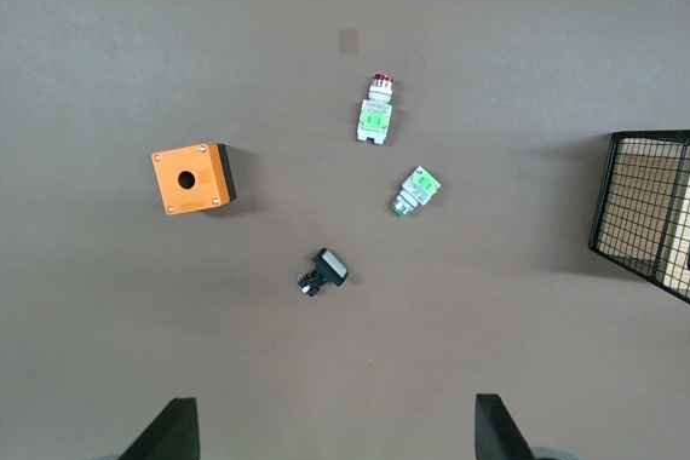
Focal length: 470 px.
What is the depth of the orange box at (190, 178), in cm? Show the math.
True span ≈ 8.7 cm
Opposite edges: (158, 184), (230, 171)
Apparent span = sqrt((230 - 158)^2 + (184 - 171)^2) = 73 px
Distance = focal length * true span / apparent span = 470 * 8.7 / 73 = 56.0 cm
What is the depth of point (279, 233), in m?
0.643
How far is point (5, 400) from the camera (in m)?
0.707
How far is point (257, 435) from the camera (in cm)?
70.7
